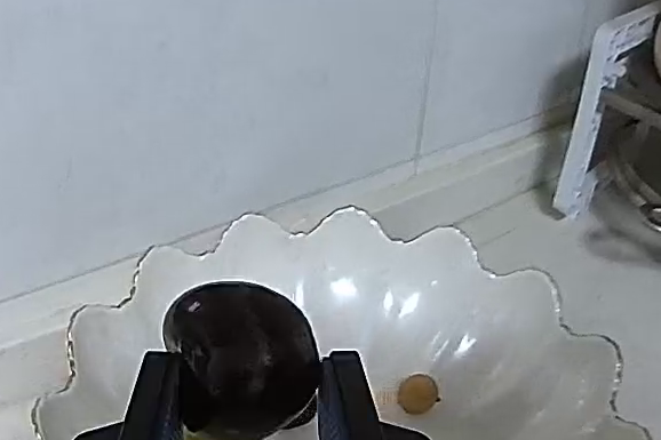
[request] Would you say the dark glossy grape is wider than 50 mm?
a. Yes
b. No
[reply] b
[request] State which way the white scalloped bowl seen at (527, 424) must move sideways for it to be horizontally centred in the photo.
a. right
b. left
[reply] b
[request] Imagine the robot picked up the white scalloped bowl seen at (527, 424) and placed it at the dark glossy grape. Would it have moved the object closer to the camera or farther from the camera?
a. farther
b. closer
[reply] b
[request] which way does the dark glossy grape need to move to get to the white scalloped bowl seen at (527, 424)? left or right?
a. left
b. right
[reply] b
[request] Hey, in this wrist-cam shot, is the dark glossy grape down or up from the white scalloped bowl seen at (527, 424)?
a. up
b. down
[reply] a
